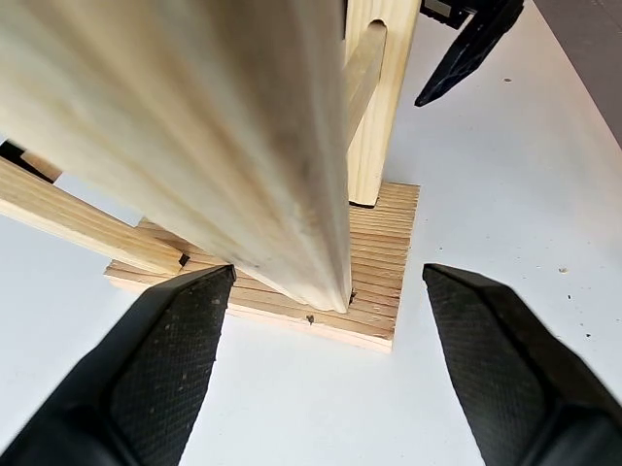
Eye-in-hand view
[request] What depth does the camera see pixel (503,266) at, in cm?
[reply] 22.3
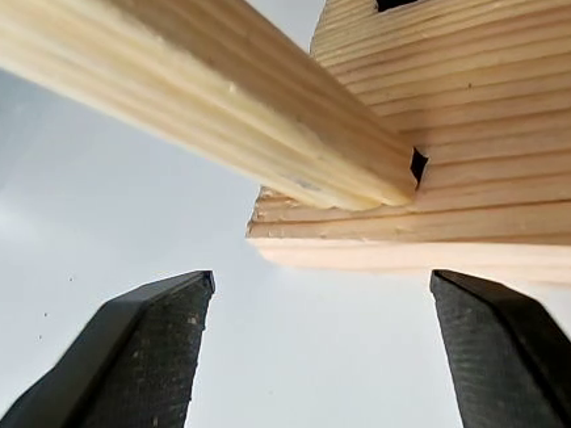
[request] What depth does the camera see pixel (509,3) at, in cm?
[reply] 14.1
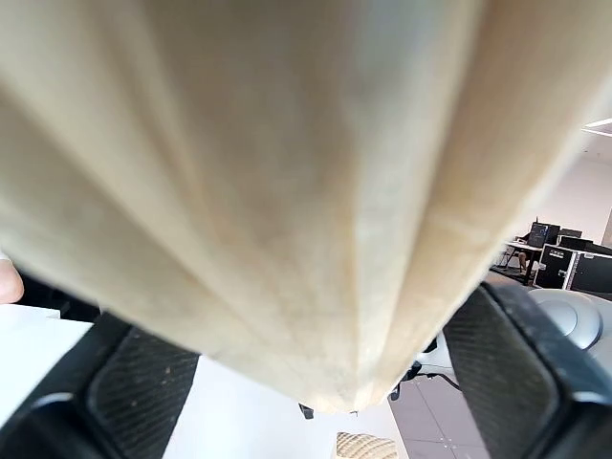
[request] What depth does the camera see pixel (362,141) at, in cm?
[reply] 6.7
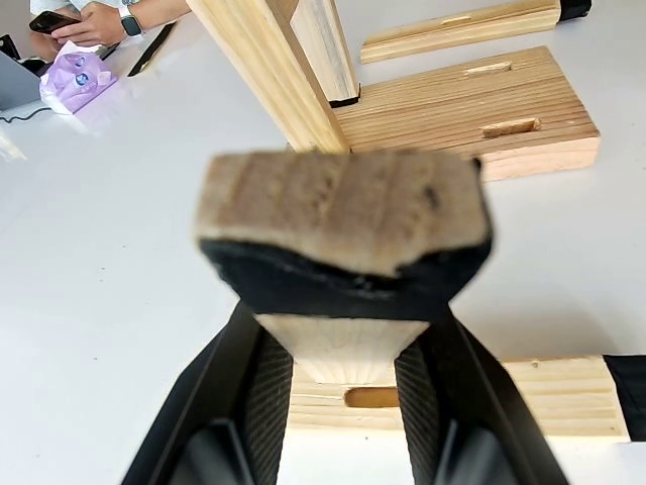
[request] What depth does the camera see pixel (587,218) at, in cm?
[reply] 19.1
